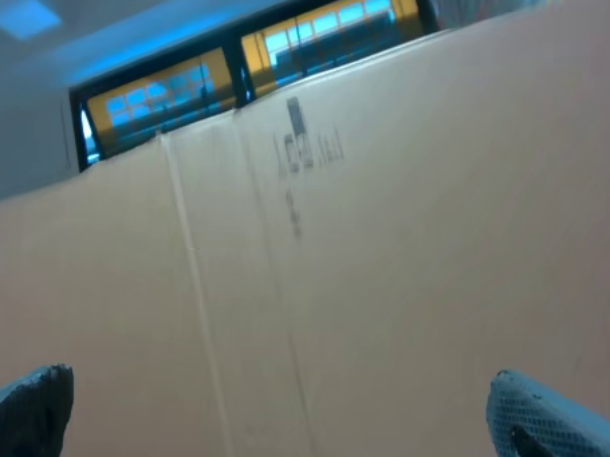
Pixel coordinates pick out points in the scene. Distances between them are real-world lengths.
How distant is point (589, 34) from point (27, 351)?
3.540 ft

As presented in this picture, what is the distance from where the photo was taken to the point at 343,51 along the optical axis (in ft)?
8.656

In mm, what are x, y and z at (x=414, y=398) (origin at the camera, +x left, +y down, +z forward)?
(-156, 244, 629)

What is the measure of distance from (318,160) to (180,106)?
2.402 meters

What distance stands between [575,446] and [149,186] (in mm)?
789

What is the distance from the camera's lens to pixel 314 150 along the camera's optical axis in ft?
2.336

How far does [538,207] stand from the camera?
622 millimetres

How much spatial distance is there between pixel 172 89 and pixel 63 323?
239.3 cm

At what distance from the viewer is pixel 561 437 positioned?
73 mm

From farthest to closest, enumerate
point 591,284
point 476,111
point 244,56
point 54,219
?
point 244,56 → point 54,219 → point 476,111 → point 591,284

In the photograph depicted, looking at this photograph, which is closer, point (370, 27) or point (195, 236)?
point (195, 236)

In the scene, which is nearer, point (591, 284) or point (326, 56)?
point (591, 284)

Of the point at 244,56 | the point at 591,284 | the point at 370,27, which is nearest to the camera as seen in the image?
the point at 591,284

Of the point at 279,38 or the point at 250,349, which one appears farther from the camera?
the point at 279,38

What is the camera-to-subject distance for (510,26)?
2.173 feet

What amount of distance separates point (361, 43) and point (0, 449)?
9.243 feet

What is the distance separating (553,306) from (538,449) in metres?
0.602

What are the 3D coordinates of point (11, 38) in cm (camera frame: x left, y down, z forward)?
(183.1, -118.8, 259.4)

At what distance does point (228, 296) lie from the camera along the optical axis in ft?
2.348

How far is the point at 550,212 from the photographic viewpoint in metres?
0.618

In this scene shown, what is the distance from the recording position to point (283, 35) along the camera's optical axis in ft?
8.945

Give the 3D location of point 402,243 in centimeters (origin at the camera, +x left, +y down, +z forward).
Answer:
(-14.5, 2.2, 66.0)

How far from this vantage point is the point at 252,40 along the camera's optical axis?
2771mm
